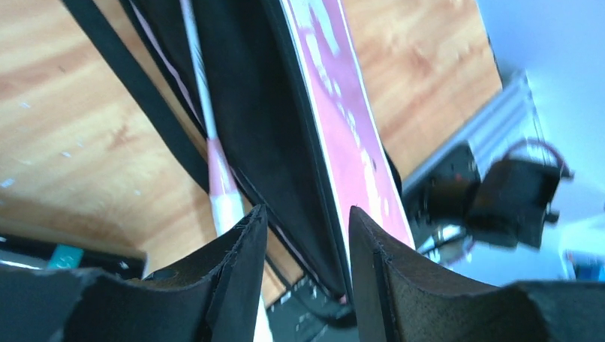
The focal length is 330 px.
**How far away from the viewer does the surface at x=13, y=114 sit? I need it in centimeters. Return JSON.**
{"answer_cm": 22.3}

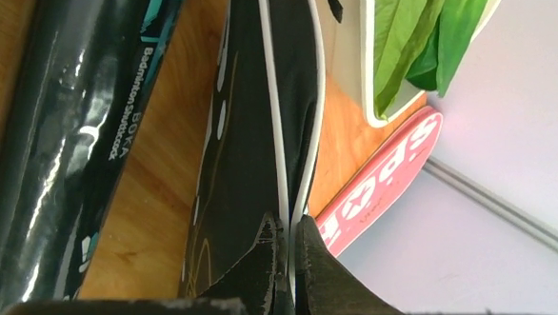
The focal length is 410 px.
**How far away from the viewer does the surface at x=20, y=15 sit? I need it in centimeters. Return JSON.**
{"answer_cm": 21.6}

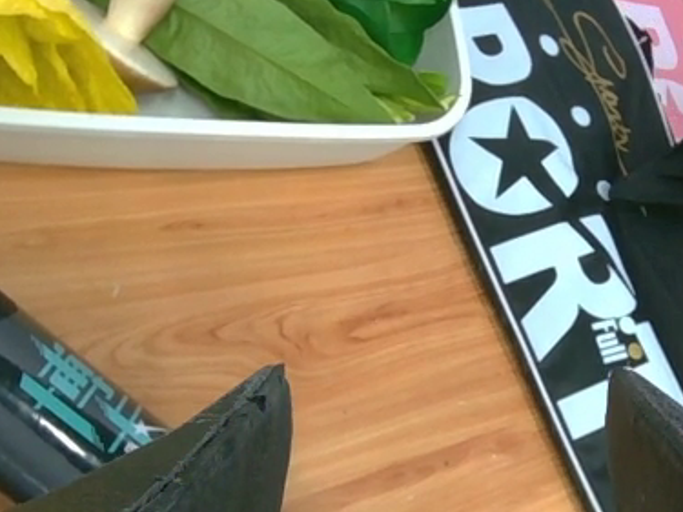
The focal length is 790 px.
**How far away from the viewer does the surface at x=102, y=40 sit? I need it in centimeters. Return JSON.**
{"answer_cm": 44.4}

